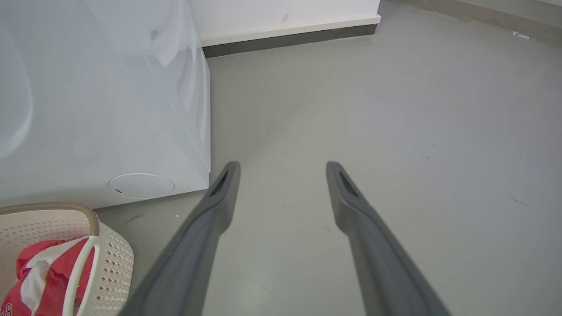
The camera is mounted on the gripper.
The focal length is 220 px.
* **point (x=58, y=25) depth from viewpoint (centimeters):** 19
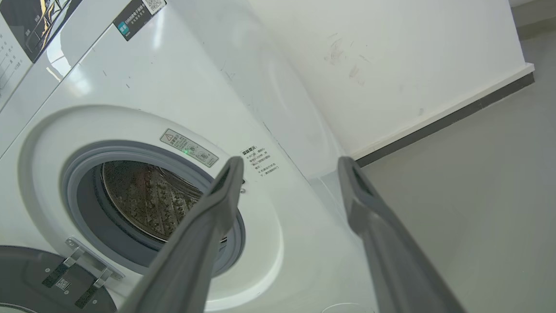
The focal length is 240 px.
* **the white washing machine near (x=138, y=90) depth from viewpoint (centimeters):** 30
